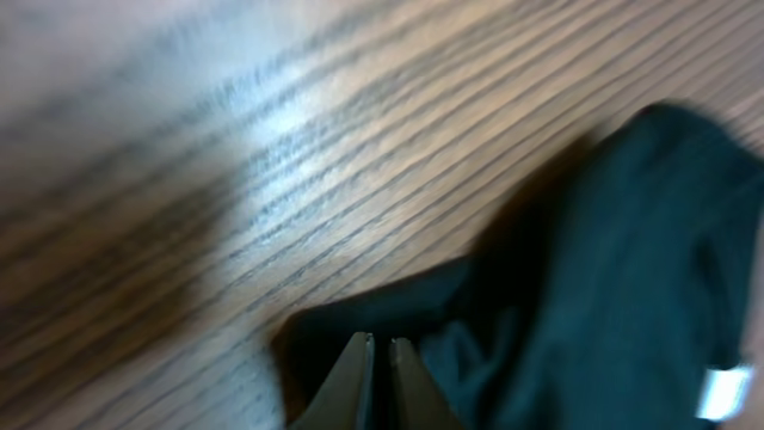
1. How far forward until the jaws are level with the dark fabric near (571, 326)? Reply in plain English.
The remaining forward travel before the fingers are even with the dark fabric near (571, 326) is 2.7 cm.
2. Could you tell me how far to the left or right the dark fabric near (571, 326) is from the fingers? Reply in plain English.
The lateral offset of the dark fabric near (571, 326) from the gripper fingertips is 6.2 cm to the right.
